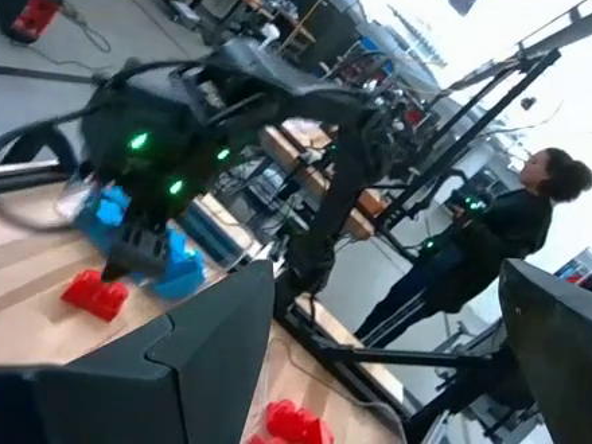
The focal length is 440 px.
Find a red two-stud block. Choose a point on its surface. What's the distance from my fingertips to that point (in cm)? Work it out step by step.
Where the fingertips would meet: pixel (391, 281), depth ≈ 11.0 cm
Red two-stud block: pixel (98, 296), depth ≈ 51.4 cm
Forward = object depth − fingertip depth = 51.4 − 11.0 = 40.4 cm
Right of the fingertips ≈ -31.0 cm
Down from the fingertips ≈ 8.9 cm
Straight-line distance = √(forward² + right² + down²) = √(40.4² + (-31.0)² + 8.9²) = 51.7 cm
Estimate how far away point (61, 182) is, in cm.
63.5
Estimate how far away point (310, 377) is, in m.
0.756
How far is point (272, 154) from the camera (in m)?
1.830
